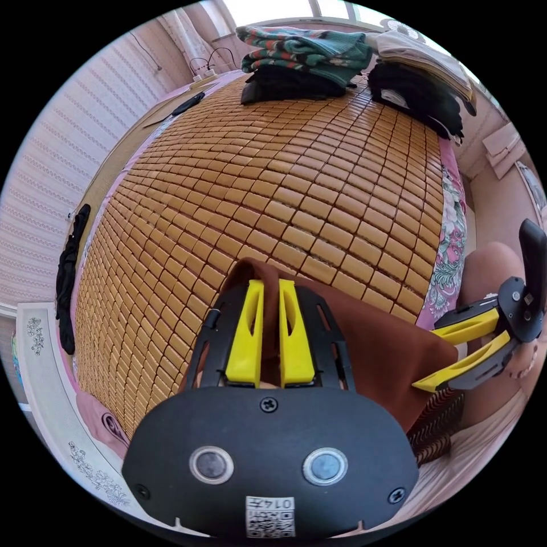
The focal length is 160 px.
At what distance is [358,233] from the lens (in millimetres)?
168

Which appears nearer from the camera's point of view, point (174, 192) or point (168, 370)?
point (168, 370)

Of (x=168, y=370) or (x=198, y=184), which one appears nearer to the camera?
(x=168, y=370)

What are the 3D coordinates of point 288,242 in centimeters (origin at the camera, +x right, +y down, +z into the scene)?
(1.4, -4.2, 18.5)

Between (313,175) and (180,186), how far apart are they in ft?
0.749

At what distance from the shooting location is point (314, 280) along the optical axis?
0.175 meters

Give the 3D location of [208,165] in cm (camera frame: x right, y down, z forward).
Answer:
(-11.9, -19.9, 22.8)

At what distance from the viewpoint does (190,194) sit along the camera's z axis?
22.3 centimetres

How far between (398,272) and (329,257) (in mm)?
86

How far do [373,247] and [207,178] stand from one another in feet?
0.878

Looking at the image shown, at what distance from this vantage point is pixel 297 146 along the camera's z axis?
202 mm

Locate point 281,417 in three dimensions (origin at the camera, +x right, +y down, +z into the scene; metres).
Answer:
(0.002, 0.046, 0.042)

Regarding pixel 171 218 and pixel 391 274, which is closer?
pixel 391 274

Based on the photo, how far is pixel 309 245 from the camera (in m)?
0.179

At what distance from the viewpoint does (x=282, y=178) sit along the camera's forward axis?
0.196 metres

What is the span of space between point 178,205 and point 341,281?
27.1 cm

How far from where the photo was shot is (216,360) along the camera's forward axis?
64 millimetres

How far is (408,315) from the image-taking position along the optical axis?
0.145 meters

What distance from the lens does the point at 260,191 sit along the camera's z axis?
19.9 centimetres

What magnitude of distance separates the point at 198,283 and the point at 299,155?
0.232 metres

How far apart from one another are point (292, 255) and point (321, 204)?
0.074 m
